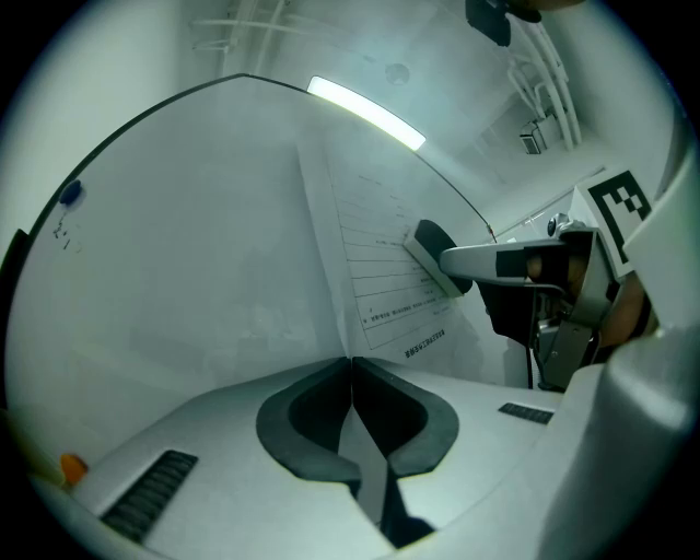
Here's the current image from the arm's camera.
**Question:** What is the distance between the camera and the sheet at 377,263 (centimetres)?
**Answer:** 16.9 centimetres

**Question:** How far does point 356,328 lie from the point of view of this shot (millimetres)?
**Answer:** 130 millimetres

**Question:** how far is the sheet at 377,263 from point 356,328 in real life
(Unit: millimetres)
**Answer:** 73 millimetres

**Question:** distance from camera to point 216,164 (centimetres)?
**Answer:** 11.7 centimetres

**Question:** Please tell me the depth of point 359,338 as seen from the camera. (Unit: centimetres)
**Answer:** 12.8 centimetres

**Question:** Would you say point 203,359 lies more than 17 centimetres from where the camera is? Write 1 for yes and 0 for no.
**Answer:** 0

